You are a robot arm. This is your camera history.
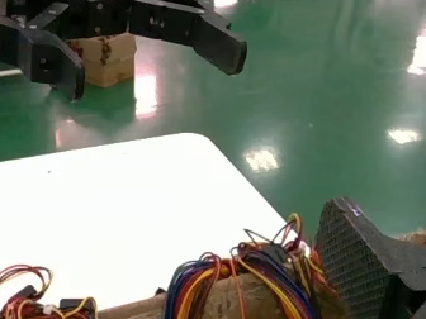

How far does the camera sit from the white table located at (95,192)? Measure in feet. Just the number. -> 3.2
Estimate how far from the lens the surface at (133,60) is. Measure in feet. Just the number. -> 9.7
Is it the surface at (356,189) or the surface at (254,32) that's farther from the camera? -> surface at (254,32)
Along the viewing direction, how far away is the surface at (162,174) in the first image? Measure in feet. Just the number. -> 3.4
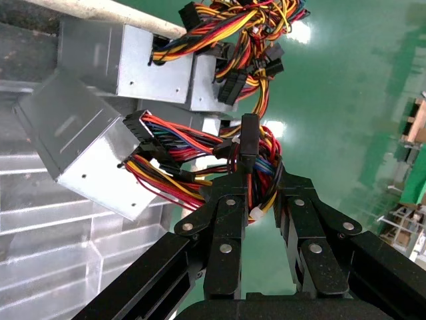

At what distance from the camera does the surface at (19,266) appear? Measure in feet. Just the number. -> 1.3
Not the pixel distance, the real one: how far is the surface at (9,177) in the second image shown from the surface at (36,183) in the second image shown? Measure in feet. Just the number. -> 0.1
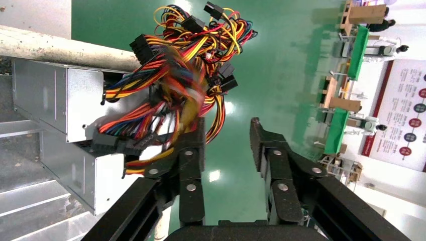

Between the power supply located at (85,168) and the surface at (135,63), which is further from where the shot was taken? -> surface at (135,63)
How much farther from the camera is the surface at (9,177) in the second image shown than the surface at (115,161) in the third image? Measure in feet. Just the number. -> 0.5
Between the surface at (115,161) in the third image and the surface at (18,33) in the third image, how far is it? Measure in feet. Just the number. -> 0.5
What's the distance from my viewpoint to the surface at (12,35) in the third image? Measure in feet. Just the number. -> 0.6
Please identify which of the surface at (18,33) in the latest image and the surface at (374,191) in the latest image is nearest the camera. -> surface at (18,33) in the latest image
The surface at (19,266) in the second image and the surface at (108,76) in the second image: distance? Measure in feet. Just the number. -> 1.0
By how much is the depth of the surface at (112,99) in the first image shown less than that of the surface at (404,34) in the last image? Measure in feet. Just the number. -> 4.8
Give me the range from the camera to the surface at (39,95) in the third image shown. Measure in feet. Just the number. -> 0.7
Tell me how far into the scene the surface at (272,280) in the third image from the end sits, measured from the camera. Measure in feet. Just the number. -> 1.4
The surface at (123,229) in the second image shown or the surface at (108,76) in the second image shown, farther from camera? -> surface at (123,229) in the second image shown
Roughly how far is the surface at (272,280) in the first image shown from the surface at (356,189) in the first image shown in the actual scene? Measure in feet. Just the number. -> 5.9
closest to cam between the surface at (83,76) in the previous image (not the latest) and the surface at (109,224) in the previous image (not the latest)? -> surface at (83,76) in the previous image (not the latest)
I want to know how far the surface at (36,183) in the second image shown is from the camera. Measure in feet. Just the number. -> 1.3
